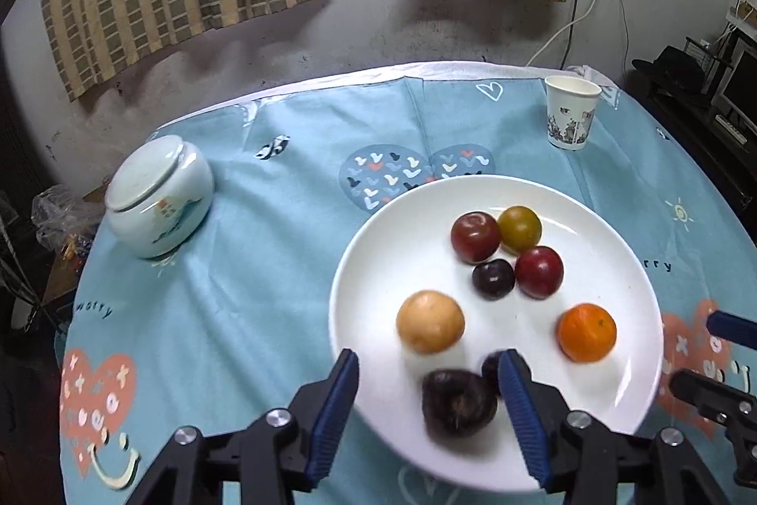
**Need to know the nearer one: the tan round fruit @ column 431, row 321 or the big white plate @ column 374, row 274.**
Closer: the tan round fruit

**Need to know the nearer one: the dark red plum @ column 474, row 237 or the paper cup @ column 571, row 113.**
Closer: the dark red plum

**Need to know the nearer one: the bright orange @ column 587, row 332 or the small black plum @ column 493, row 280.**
Closer: the bright orange

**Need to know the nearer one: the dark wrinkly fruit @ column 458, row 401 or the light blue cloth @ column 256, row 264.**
Closer: the dark wrinkly fruit

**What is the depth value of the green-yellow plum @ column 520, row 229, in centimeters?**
The depth is 25.7 cm.

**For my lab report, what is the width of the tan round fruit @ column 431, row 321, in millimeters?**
It's about 45 mm across.

